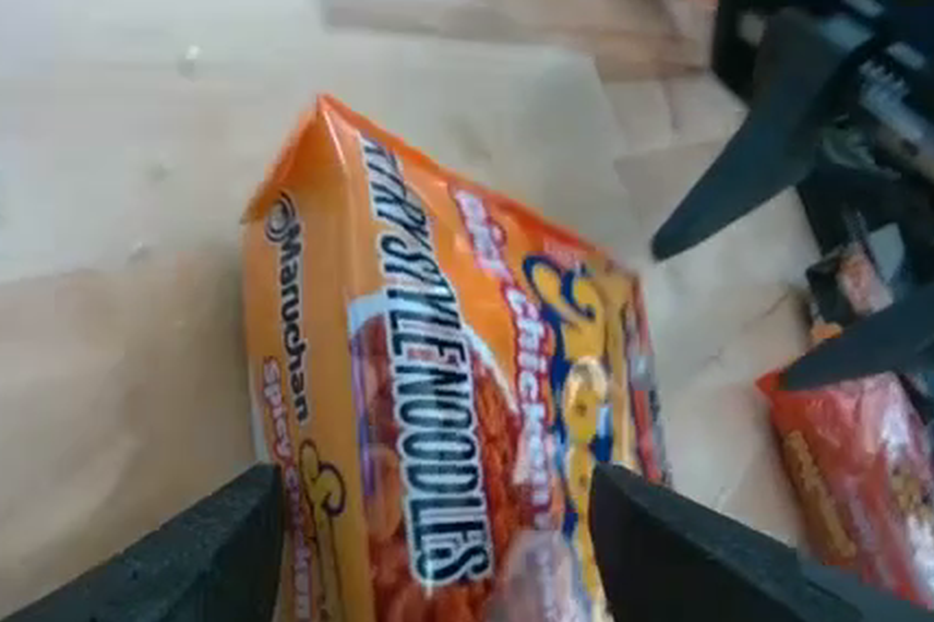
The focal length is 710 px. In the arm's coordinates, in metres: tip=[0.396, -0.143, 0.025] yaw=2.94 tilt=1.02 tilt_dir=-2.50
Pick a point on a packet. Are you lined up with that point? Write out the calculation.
Packet: pixel (448, 345)
Where the gripper would land, going straight down: (440, 493)
Offset right in the picture: about -0.010 m
Offset up in the picture: about 0.019 m
Picture right, in the arm's axes = (cos(yaw), sin(yaw)) = (cos(2.94), sin(2.94)) = (-0.980, 0.200)
Picture up, in the arm's axes = (-sin(yaw), cos(yaw)) = (-0.200, -0.980)
Move = offset right * picture right + offset up * picture up = -0.010 * (-0.980, 0.200) + 0.019 * (-0.200, -0.980) = (0.006, -0.021) m
Goal = tip + move = (0.396, -0.143) + (0.006, -0.021) = (0.402, -0.164) m
Distance to move = sqrt(0.006^2 + (-0.021)^2) = 0.022 m
Lined up (within 0.02 m)? 0.022 >= 0.02, so no
